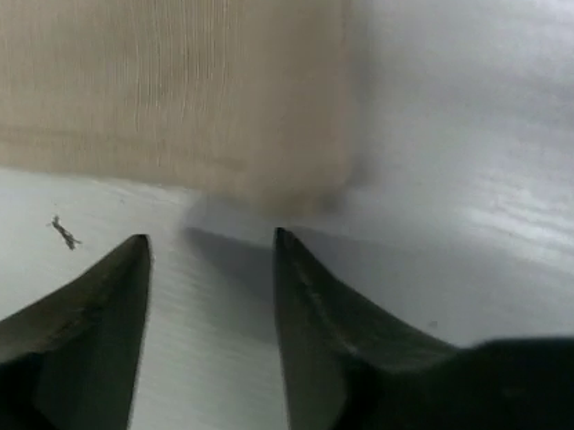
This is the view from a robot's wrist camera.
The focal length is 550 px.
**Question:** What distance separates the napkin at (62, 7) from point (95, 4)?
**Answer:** approximately 0.4 inches

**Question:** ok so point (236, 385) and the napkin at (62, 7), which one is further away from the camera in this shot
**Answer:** point (236, 385)

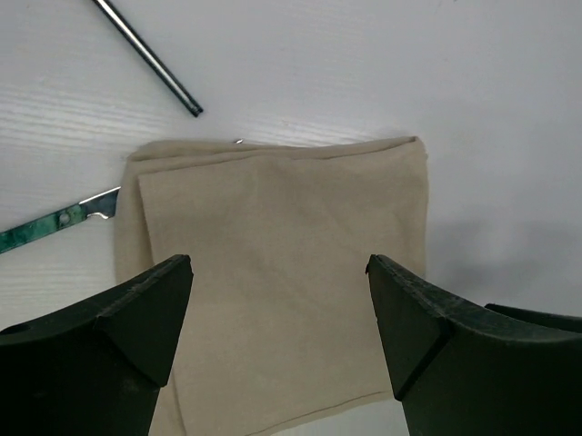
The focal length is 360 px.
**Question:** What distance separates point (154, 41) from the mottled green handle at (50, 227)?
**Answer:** approximately 5.6 inches

